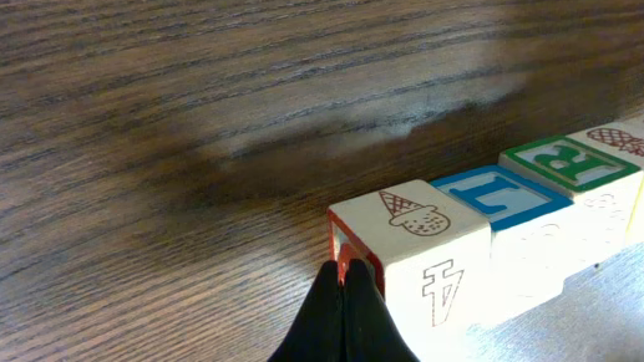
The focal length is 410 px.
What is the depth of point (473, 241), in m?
0.09
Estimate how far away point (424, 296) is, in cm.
9.2
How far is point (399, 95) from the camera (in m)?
0.11
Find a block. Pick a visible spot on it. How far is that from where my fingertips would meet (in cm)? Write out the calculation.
Where the fingertips would meet: at (343, 282), depth ≈ 9.5 cm
Block: at (597, 179), depth ≈ 11.6 cm
Forward = object depth - fingertip depth = 11.6 - 9.5 = 2.1 cm
Right of the fingertips ≈ 7.3 cm
Down from the fingertips ≈ -2.2 cm
Straight-line distance = sqrt(forward^2 + right^2 + down^2) = sqrt(2.1^2 + 7.3^2 + (-2.2)^2) = 7.9 cm
